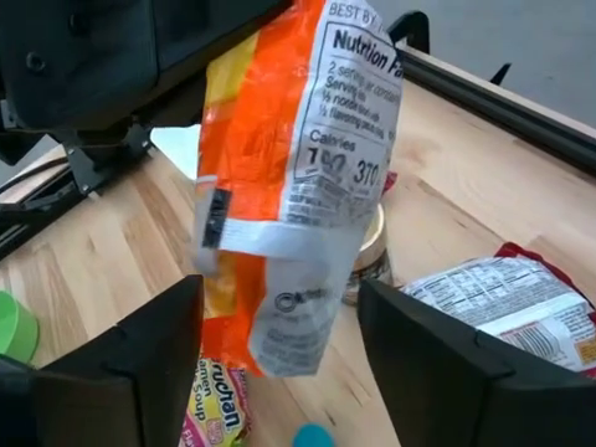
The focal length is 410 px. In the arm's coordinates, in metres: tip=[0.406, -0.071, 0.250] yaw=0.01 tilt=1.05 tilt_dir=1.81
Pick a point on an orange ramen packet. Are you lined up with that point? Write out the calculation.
Orange ramen packet: at (289, 186)
Where the gripper would land if lowered straight down: (284, 295)
Gap right in the picture: about 0.010 m
Gap up in the picture: about 0.013 m
Picture right, in the arm's axes = (cos(yaw), sin(yaw)) = (cos(0.01), sin(0.01)) = (1.000, 0.010)
Picture up, in the arm's axes = (-sin(yaw), cos(yaw)) = (-0.010, 1.000)
Move = gap right * picture right + gap up * picture up = 0.010 * (1.000, 0.010) + 0.013 * (-0.010, 1.000) = (0.010, 0.013) m
Target = tip + move = (0.406, -0.071) + (0.010, 0.013) = (0.416, -0.058) m
Distance to move = sqrt(0.010^2 + 0.013^2) = 0.016 m
Lined up (within 0.02 m)? 0.016 < 0.02, so yes
